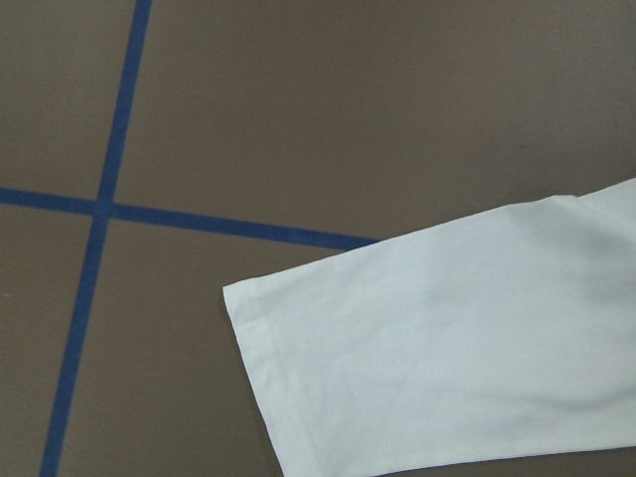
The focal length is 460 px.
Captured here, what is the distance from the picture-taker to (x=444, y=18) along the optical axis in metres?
0.310

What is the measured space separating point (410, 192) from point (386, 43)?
10.2 centimetres

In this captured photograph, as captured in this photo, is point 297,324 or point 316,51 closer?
point 297,324

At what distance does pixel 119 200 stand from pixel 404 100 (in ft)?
0.629

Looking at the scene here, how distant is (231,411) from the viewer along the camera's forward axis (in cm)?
27.4

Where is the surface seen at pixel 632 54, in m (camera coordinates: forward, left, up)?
(0.313, -0.214, 0.128)

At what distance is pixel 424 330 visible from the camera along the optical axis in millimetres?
283

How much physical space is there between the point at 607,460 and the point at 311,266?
8.54 inches

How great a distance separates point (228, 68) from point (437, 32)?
0.463 ft

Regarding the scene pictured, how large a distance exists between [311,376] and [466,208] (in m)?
0.143

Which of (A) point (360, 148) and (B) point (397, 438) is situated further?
(A) point (360, 148)

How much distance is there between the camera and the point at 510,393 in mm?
281

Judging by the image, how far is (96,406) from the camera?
27.1cm

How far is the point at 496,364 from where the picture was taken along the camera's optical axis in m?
0.282

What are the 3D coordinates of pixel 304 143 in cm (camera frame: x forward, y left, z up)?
(29.5, 0.9, 6.2)

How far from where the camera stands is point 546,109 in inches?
12.02

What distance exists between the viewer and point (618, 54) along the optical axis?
313mm

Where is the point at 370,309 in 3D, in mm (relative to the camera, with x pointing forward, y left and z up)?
(283, -32, -42)

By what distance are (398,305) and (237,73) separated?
18.1 cm

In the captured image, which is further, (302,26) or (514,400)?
(302,26)

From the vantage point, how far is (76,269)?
0.280 m
